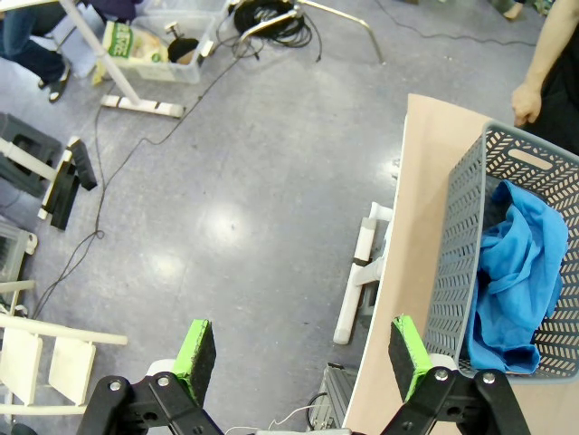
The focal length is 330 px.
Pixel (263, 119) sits 4.7 feet from the camera.
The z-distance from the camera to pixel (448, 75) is 4.9 feet.
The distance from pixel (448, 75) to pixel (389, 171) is 2.3 feet.
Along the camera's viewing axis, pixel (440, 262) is 1.4 feet out.
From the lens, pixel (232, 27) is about 5.2 feet away.
